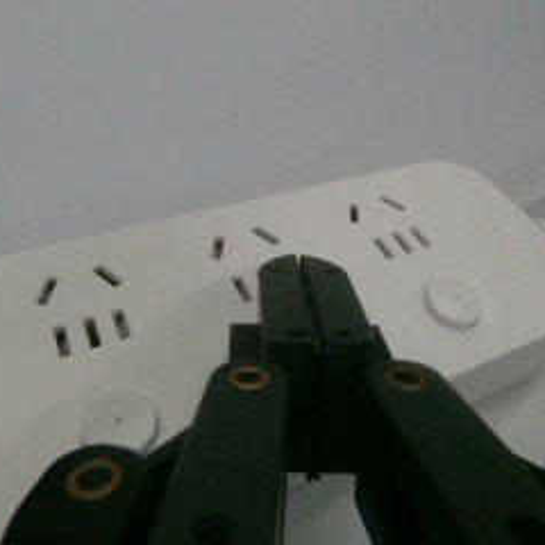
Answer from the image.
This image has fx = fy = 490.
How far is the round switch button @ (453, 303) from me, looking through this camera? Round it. 5 in
